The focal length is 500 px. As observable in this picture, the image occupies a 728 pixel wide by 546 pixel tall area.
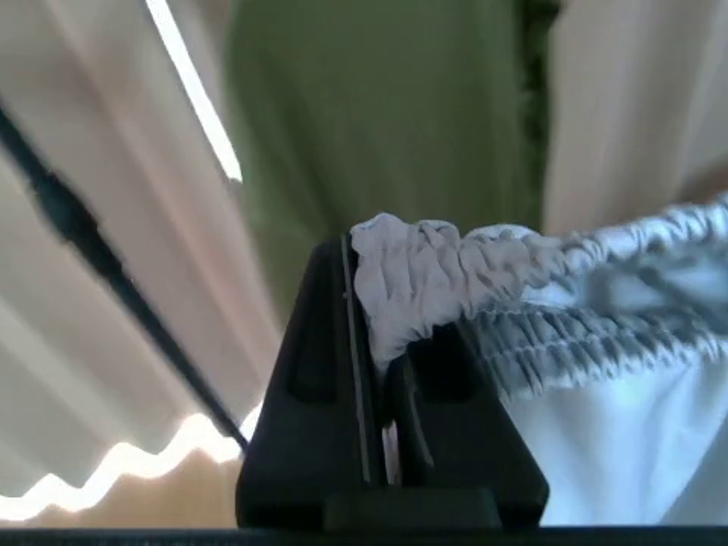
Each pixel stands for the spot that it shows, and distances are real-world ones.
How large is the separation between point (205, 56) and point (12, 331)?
47.9cm

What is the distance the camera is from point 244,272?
71.6cm

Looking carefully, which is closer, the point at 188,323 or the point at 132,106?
the point at 132,106

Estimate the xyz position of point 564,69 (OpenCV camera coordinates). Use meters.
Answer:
(0.259, -0.265, 0.656)

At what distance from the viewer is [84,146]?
529 millimetres

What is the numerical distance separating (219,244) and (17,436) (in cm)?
55.6

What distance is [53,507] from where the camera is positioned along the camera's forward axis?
952mm

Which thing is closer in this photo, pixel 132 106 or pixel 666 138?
pixel 132 106

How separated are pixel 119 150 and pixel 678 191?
88.1 cm

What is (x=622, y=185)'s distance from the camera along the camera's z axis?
2.730ft

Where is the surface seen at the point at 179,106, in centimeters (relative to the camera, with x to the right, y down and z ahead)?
(-20.2, -18.2, 52.3)

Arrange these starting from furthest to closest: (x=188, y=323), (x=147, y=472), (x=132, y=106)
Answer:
(x=147, y=472) > (x=188, y=323) > (x=132, y=106)

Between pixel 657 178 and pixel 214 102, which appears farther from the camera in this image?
pixel 657 178

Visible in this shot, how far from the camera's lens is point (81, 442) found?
89.5 centimetres

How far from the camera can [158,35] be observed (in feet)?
1.54

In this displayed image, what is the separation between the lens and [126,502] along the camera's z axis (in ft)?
3.07

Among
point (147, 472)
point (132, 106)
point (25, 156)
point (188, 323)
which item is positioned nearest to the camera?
point (25, 156)

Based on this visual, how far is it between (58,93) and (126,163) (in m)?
0.10

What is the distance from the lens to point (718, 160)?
0.85 metres

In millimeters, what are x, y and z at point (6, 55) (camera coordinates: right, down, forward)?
(-346, -212, 446)

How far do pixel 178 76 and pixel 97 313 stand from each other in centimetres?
37.9

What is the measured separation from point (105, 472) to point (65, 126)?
2.520 feet

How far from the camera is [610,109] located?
721mm
